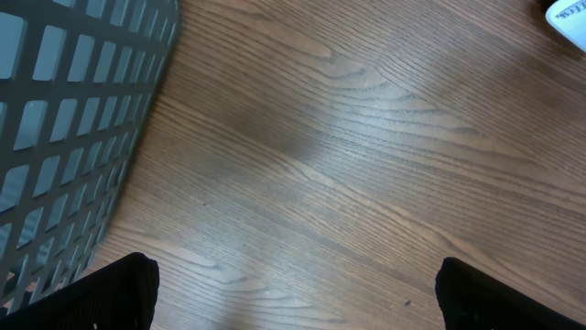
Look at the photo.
wrist frame vert delta from the gripper axis to the grey plastic basket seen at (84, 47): Up by 6.0 cm
the grey plastic basket lateral displacement from the fingertips: Left by 11.3 cm
